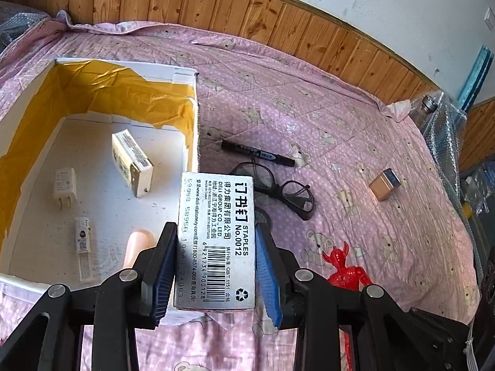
<question>Longest side of the small carton — how long?</question>
<answer>8.9 cm.</answer>
<question>I'd like the distance from the camera to the slim white stick.</question>
<answer>23.6 cm.</answer>
<question>Is the bed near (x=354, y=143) farther from the camera than the charger plug, or is it the other way around?</question>
<answer>The bed.</answer>
